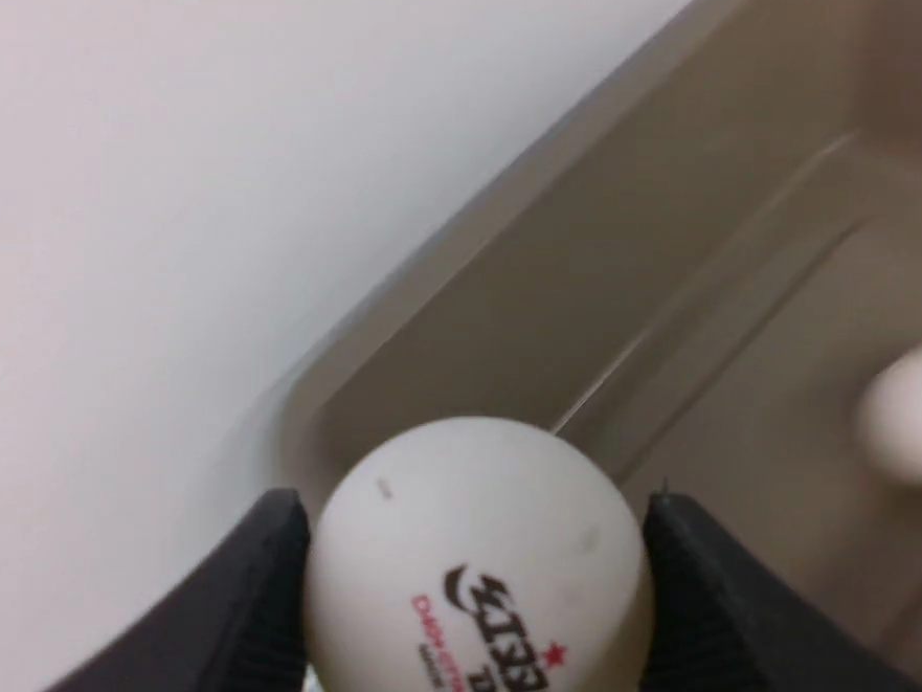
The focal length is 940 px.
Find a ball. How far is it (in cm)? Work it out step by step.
Position in the image: (477, 583)
Opposite edges: (309, 554), (645, 554)
Size in pixels = 645 − 309 = 336 px
Physical size ≈ 3.7 cm
Distance from the camera = focal length × physical size / size in pixels = 940 × 3.7 / 336 = 10.4 cm
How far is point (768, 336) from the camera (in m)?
0.357
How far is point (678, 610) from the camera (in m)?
0.098
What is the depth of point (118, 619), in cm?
31.6
